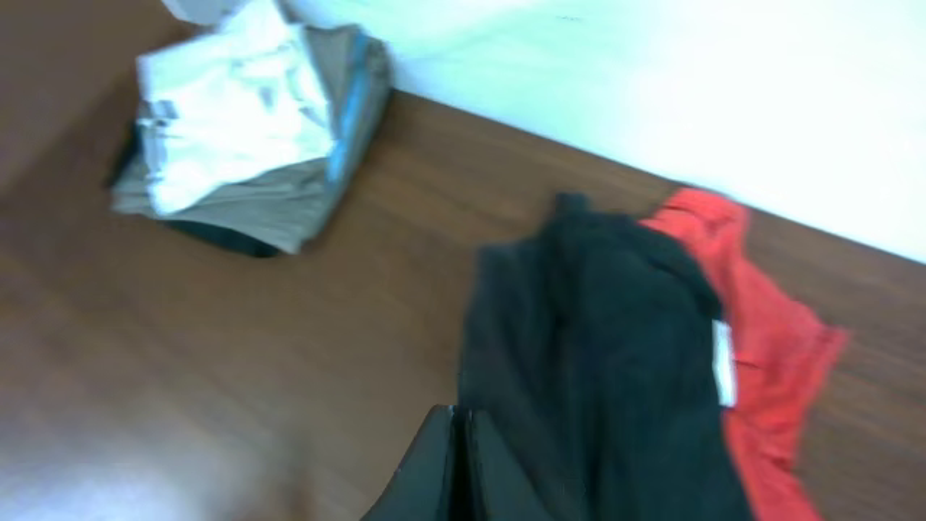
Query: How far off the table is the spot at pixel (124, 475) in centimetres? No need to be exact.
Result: 0
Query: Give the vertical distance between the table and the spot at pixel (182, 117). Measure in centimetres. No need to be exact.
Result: 8
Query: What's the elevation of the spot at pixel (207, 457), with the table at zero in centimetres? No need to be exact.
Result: 0
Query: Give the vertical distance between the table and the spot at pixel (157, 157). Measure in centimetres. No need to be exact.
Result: 7
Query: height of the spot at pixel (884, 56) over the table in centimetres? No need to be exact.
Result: 16
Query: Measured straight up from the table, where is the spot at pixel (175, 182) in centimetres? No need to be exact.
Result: 6
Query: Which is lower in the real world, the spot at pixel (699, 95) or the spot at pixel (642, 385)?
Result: spot at pixel (642, 385)
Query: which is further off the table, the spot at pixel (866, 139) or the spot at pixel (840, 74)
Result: spot at pixel (840, 74)
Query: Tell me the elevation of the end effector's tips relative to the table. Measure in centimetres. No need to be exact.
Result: 30
